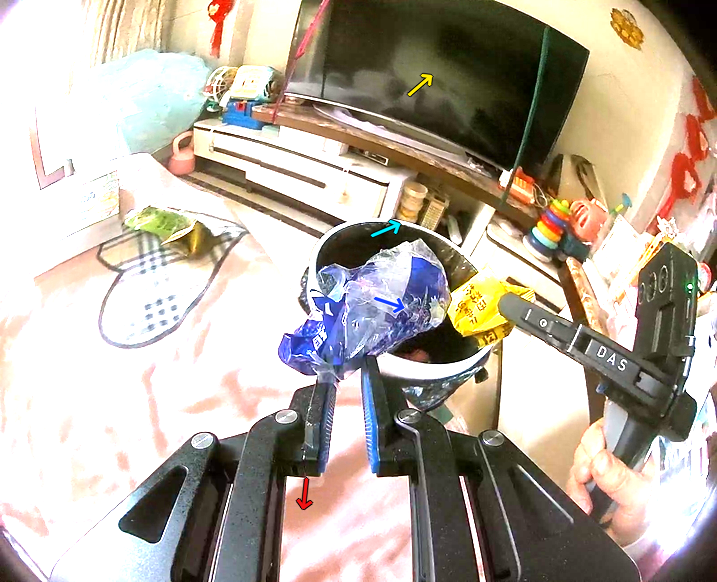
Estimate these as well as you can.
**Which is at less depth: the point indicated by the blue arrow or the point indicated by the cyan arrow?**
The point indicated by the blue arrow

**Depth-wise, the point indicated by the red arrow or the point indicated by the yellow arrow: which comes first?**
The point indicated by the red arrow

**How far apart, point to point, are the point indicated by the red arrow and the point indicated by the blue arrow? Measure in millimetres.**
133mm

